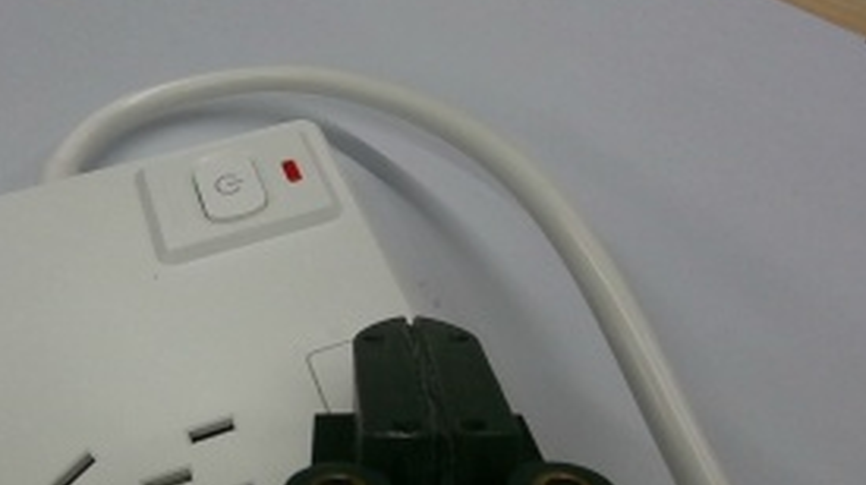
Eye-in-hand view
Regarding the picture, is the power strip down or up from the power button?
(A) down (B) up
(A)
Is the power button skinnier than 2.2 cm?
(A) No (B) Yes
(B)
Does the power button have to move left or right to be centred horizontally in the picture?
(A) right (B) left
(A)
